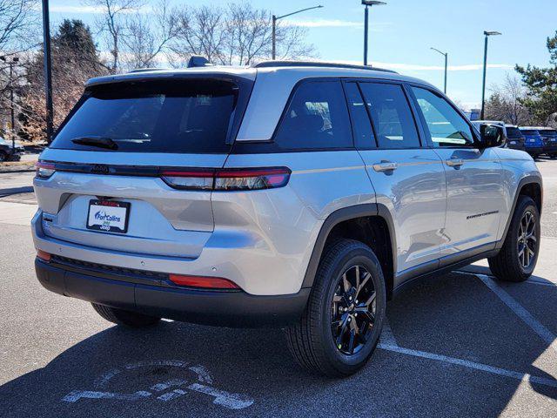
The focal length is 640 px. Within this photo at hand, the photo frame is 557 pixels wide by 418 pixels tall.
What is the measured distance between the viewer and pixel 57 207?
381cm

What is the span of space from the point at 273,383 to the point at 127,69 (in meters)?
35.8

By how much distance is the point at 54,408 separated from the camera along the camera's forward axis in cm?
341

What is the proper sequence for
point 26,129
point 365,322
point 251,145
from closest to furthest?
point 251,145
point 365,322
point 26,129

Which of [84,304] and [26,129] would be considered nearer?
[84,304]

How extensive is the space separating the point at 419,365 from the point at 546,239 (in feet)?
18.2

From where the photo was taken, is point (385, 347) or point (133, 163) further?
point (385, 347)

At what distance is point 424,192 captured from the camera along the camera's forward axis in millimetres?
4477

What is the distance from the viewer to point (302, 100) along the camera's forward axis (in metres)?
3.70

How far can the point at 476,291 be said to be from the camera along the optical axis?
5.96m

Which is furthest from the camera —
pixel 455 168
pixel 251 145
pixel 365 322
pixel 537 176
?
pixel 537 176

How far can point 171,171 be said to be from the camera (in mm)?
3287

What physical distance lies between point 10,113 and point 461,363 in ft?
107

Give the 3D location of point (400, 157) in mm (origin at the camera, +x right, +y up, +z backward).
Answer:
(821, 348, -4320)

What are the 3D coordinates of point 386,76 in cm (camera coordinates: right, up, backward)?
(78, 95, -460)

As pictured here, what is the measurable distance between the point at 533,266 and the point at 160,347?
3.98 meters

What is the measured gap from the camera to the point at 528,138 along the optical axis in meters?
31.9

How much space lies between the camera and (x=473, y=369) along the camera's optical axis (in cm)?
399

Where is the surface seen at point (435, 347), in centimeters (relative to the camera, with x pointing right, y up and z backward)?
(108, -95, -441)

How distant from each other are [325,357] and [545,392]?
1.28 meters

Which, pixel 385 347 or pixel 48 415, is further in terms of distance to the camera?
pixel 385 347

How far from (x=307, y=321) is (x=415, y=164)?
4.92 ft

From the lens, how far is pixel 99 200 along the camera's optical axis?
140 inches
